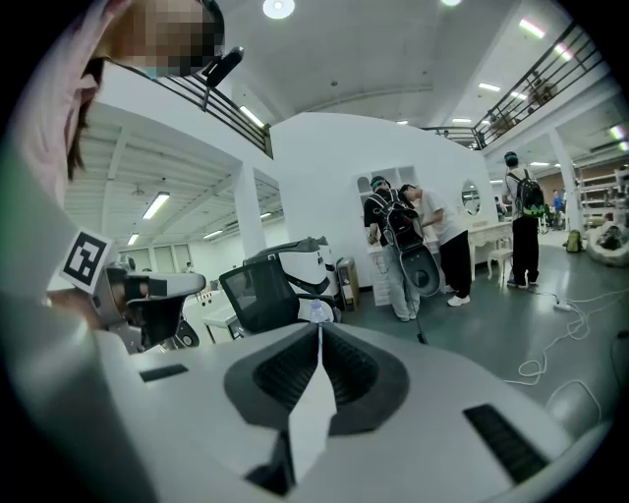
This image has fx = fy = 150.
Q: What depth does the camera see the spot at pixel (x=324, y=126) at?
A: 2.22 m.
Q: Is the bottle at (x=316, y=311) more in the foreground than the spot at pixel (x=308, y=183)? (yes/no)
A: Yes.
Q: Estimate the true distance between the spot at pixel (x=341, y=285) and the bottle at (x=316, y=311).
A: I get 1.45 m.
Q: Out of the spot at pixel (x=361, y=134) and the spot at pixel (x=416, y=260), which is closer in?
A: The spot at pixel (x=416, y=260) is in front.
